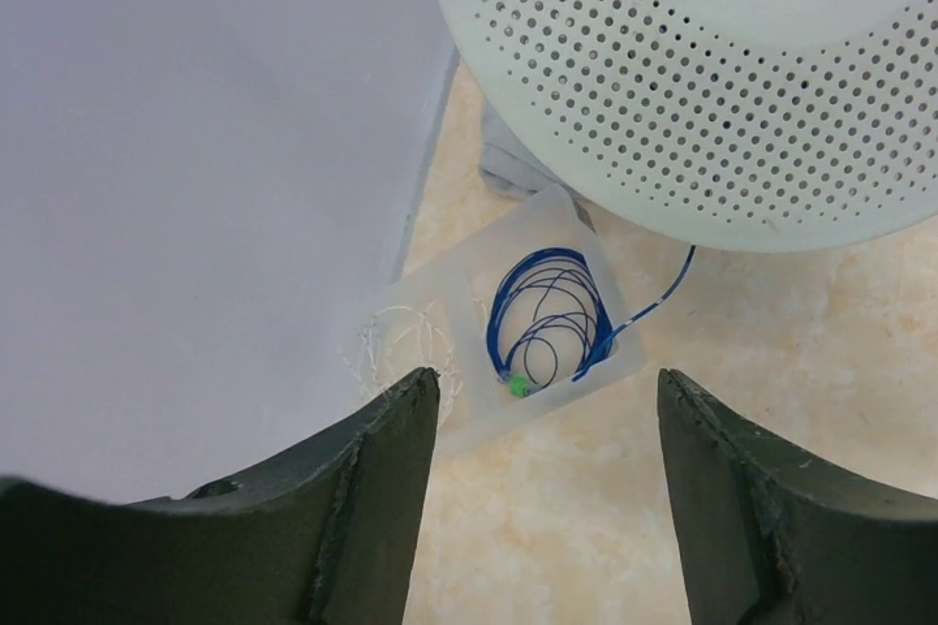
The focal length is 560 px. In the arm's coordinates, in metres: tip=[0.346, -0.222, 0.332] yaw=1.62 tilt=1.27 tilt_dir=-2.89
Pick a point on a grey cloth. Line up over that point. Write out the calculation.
Grey cloth: at (516, 176)
Going straight down, the gripper lands at: (793, 462)
Gap right in the picture ≈ -0.209 m
Gap up in the picture ≈ 0.280 m
Picture right, in the arm's axes = (cos(yaw), sin(yaw)) = (cos(1.62), sin(1.62)) = (-0.049, 0.999)
Picture up, in the arm's axes = (-sin(yaw), cos(yaw)) = (-0.999, -0.049)
Move = gap right · picture right + gap up · picture up = -0.209 · (-0.049, 0.999) + 0.280 · (-0.999, -0.049) = (-0.269, -0.223) m
New position = tip + move = (0.346, -0.222) + (-0.269, -0.223) = (0.077, -0.445) m
Distance to move = √((-0.269)² + (-0.223)²) = 0.349 m
Already lined up (within 0.02 m)? 0.349 ≥ 0.02, so no
